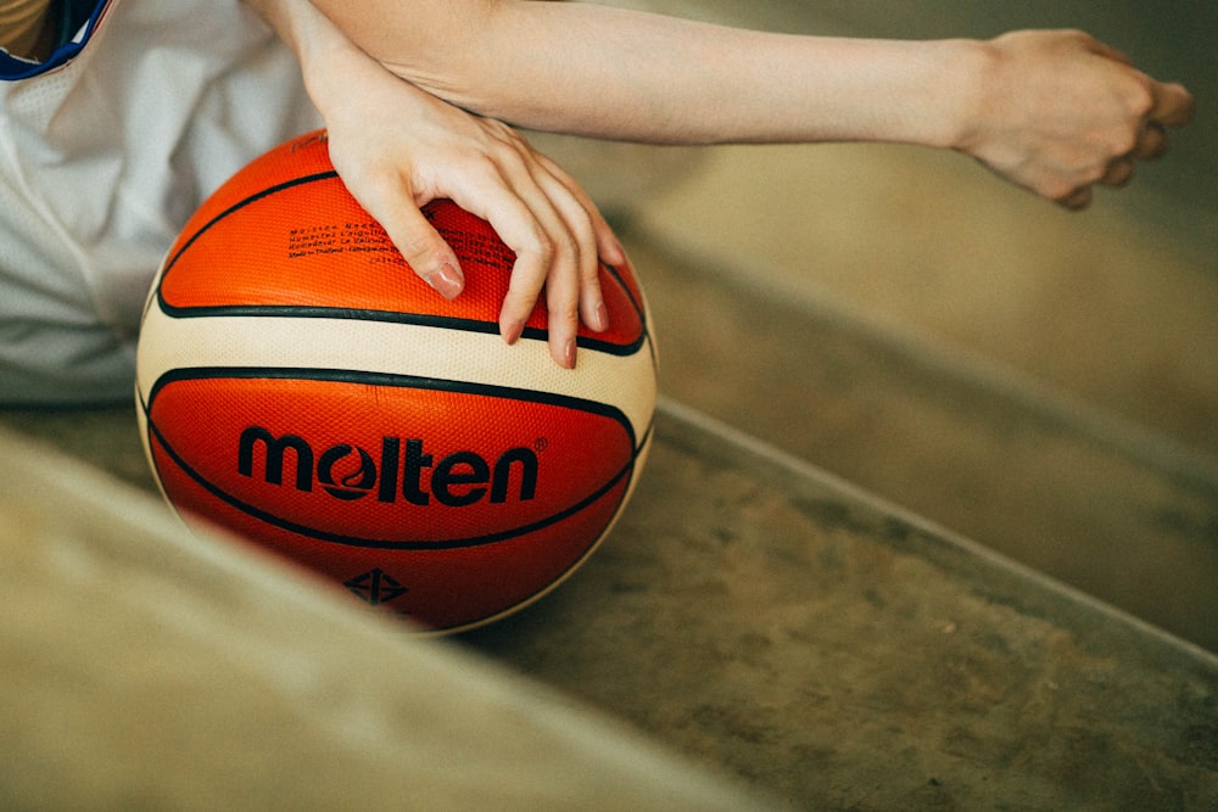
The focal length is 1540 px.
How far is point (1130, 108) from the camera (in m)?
0.83
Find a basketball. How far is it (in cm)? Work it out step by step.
Position in the image: (381, 399)
Opposite edges: (155, 283), (615, 520)
Apparent span = √((615 − 155)² + (520 − 283)²) = 517 px
Real span ≈ 23.9 cm
Depth = focal length × real span / apparent span = 1540 × 23.9 / 517 = 71.2 cm
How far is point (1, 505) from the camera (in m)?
0.55
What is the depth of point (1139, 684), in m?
0.86
